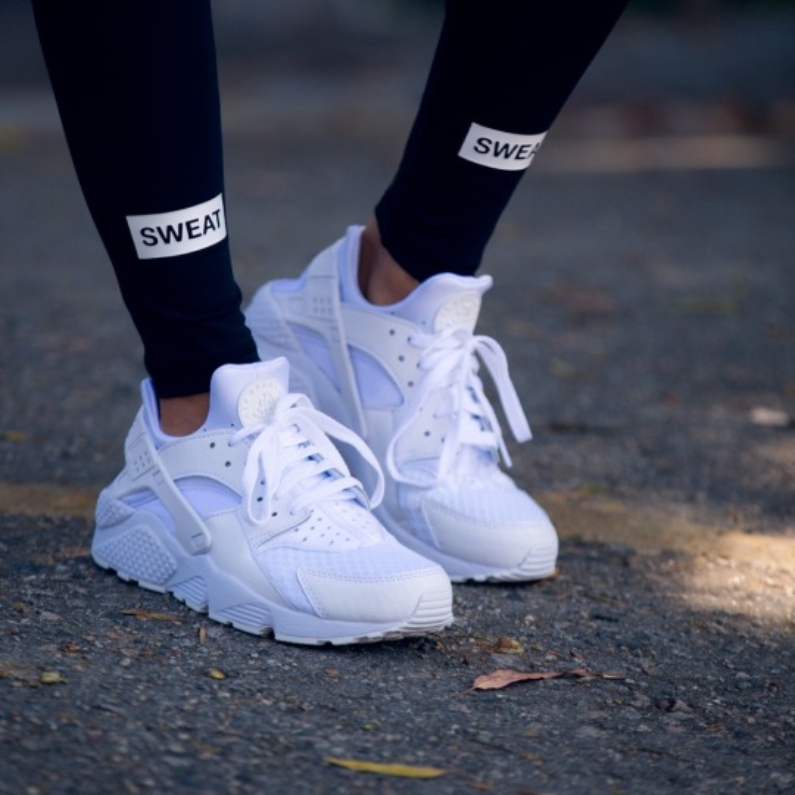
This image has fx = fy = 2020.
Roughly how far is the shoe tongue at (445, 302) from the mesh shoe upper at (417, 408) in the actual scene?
0.08 metres
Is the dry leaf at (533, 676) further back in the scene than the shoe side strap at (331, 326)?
No
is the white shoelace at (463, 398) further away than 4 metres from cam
No
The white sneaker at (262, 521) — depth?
1.30 metres
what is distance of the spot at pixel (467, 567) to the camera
1.41 metres
